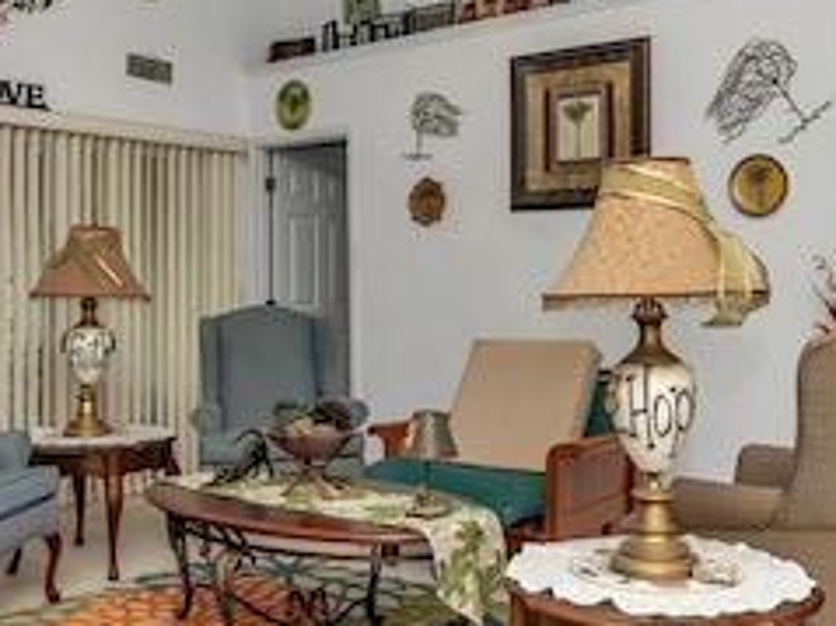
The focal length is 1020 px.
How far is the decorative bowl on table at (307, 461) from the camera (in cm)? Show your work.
Edges: (266, 435), (353, 435)
True size ≈ 28.3 cm
Apparent size = 353 - 266 = 87 px
Distance = focal length · true size / apparent size = 1020 · 28.3 / 87 = 331.8 cm
